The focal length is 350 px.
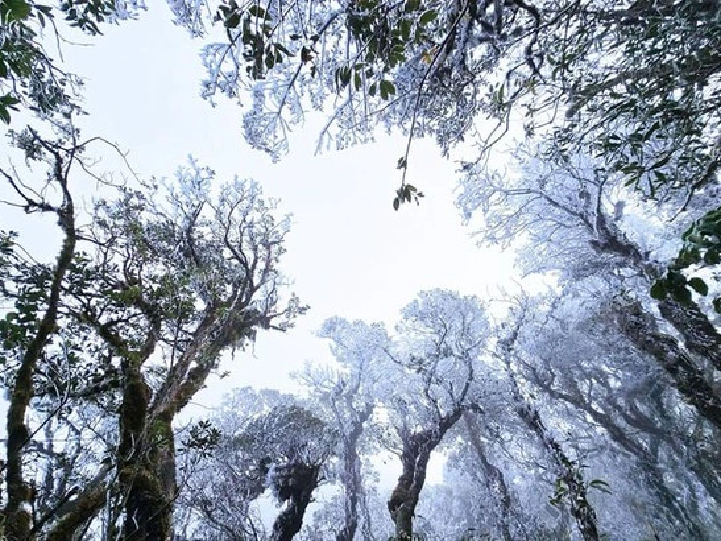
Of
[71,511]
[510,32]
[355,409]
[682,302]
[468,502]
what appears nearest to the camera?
[682,302]

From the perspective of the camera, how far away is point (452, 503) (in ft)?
87.1

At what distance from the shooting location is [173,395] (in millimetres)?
5705

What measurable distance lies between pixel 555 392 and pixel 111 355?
634 inches

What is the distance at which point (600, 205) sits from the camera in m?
8.10

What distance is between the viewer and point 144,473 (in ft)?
13.5

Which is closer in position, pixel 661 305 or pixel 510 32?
pixel 510 32

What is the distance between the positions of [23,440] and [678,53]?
6533 millimetres

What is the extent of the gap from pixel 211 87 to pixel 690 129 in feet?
12.8

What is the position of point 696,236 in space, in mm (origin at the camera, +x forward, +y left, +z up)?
(2000, -1899, 189)

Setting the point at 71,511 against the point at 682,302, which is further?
the point at 71,511

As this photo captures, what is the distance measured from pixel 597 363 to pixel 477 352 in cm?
551

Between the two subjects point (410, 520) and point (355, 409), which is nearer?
point (410, 520)

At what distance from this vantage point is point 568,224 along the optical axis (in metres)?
9.60

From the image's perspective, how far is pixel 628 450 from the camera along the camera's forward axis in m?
13.8

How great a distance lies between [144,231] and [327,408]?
52.3 ft

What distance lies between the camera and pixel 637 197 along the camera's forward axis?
9166 millimetres

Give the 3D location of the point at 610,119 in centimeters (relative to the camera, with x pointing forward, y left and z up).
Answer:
(301, -213, 128)

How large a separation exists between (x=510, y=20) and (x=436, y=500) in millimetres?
33767

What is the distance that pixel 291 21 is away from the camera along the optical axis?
3.41m

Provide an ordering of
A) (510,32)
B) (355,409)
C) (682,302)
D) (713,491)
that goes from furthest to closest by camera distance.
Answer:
(355,409) > (713,491) > (510,32) > (682,302)

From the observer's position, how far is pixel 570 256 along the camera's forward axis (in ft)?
34.7

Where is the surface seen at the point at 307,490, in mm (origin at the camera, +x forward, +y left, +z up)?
(6291, 943, -3906)
